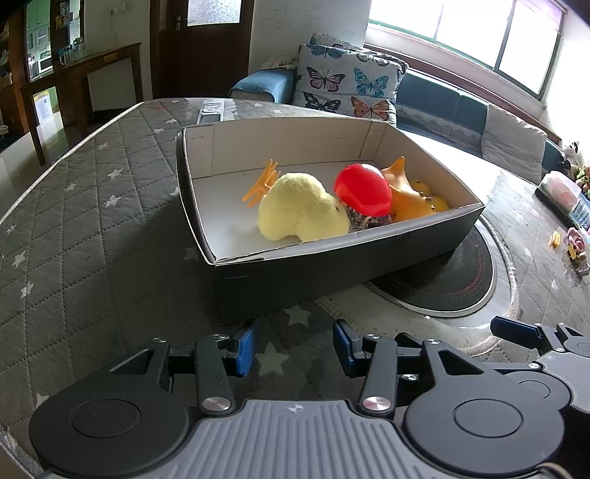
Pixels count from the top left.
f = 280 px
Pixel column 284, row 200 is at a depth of 0.22 m.
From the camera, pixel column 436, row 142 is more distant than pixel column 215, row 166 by 0.24 m.
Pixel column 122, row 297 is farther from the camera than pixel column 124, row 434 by 0.15 m.
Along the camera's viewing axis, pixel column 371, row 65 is 1.23 m out.
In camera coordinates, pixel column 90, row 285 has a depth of 0.20 m.
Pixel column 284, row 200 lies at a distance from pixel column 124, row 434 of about 0.20 m.
